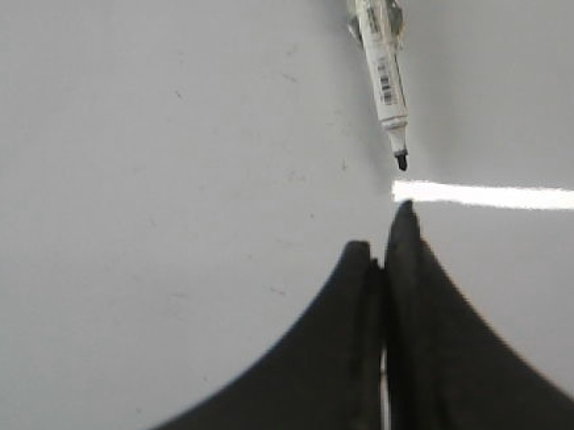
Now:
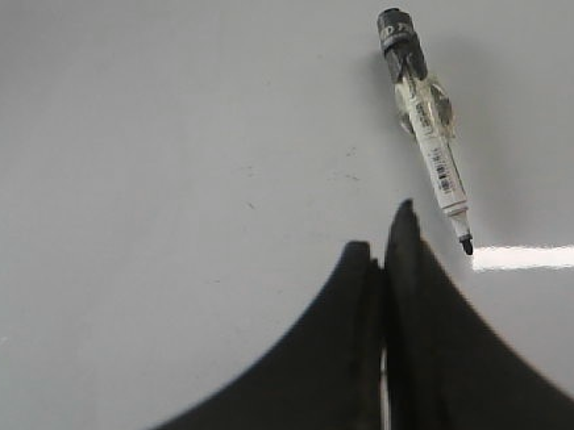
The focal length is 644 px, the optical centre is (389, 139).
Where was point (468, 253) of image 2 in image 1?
[401, 169]
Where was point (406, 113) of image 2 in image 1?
[355, 16]
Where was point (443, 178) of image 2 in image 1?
[386, 89]
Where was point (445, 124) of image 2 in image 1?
[395, 33]
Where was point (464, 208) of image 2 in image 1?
[403, 122]
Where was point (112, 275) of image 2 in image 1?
[16, 151]
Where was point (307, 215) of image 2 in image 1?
[238, 111]
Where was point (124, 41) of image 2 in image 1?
out of view
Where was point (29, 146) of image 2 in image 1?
out of view
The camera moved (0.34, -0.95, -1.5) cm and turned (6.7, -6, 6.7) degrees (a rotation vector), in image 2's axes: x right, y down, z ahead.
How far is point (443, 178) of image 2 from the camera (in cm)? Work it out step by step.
Match in image 1: (386, 89)
Lens distortion: small
Without the rotation = (386, 89) rotated by (-6.7, 6, -6.7) degrees = (452, 161)
Parallax in y = 161 - 178 = -17 px
Pixels from centre = 161 - 139 = 22 px
Depth = (focal length * move down - pixels from centre * move ahead) / parallax = (644 * (-0.95) - 22 * (-1.5)) / (-17) = (-611.8 - (-33)) / (-17) = -578.8 / (-17) = 34.0 cm
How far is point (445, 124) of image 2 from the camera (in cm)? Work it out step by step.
Match in image 1: (395, 33)
Lens distortion: small
Without the rotation = (395, 33) rotated by (-6.7, 6, -6.7) degrees = (454, 105)
Parallax in y = 105 - 124 = -19 px
Pixels from centre = 105 - 139 = -34 px
Depth = (focal length * move down - pixels from centre * move ahead) / parallax = (644 * (-0.95) - (-34) * (-1.5)) / (-19) = (-611.8 - 51) / (-19) = -662.8 / (-19) = 34.9 cm
